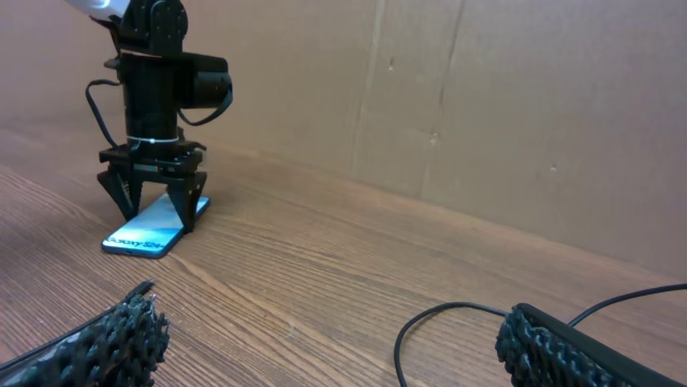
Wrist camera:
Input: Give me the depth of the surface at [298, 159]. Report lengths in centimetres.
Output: 75.6 cm
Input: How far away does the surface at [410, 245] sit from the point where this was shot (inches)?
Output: 19.5 in
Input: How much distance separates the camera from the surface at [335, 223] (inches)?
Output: 21.2 in
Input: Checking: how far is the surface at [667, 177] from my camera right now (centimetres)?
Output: 46.9 cm
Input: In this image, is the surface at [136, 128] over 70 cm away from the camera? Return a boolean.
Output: False
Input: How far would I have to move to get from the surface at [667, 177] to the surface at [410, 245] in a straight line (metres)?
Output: 0.358 m
